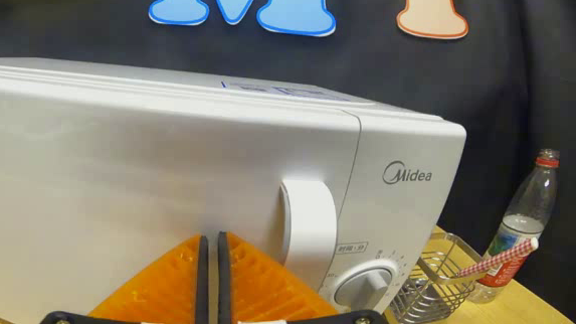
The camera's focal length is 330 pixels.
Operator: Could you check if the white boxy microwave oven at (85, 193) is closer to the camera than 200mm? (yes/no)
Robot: yes
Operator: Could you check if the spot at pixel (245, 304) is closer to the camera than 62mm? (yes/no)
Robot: no
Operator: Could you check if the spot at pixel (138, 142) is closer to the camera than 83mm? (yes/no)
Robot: no
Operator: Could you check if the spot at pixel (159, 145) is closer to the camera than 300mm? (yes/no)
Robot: yes
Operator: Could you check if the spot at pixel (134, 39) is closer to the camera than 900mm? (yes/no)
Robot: yes
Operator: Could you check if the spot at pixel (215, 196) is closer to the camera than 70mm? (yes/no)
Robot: no
